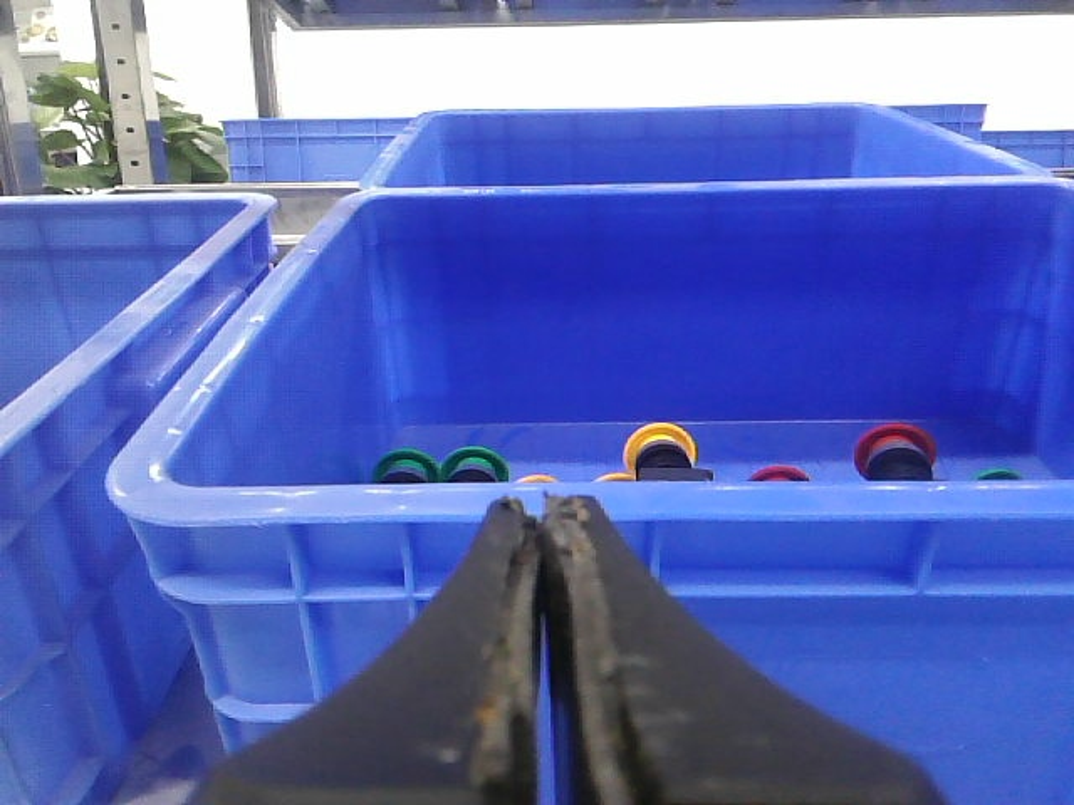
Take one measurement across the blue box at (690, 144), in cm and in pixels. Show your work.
Real size ≈ 43.1 cm
Edge pixels: (384, 150), (965, 140)
Size in the image = √((965 - 384)² + (150 - 140)²) = 581 px
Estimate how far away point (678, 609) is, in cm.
8.6
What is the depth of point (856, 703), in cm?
24.1
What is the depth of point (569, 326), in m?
0.518
